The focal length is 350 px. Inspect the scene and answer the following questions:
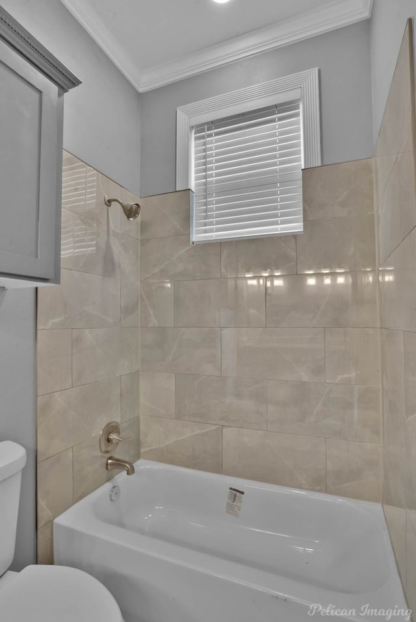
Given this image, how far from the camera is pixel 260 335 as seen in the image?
1.95 m

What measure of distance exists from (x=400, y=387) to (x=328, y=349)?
1.91 feet

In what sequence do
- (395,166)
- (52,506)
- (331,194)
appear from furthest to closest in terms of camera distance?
(331,194)
(52,506)
(395,166)

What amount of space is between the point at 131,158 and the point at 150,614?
2.28 meters

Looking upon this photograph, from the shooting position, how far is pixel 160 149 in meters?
2.24

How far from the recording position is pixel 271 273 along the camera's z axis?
193 centimetres

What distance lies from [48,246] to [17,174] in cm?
23

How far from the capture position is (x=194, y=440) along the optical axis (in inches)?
82.3

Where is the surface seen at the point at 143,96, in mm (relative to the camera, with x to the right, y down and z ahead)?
(-418, -1403, 2299)

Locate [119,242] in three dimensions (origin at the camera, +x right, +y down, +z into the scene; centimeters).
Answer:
(-51, -40, 205)

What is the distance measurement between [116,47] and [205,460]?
2422mm

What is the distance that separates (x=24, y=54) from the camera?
3.60 feet

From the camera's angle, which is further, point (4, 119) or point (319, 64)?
point (319, 64)

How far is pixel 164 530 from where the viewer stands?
1.90m

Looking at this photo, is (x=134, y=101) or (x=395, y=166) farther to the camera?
(x=134, y=101)

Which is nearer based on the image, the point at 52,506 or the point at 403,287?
the point at 403,287

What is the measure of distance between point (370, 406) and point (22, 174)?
177 cm

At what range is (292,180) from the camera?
1.95m

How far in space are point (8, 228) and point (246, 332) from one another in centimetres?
128

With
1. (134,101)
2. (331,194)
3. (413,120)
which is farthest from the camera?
(134,101)

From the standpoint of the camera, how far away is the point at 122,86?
6.97ft

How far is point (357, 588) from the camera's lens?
4.72ft

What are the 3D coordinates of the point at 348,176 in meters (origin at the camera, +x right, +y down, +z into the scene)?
(0.72, -0.69, 1.80)
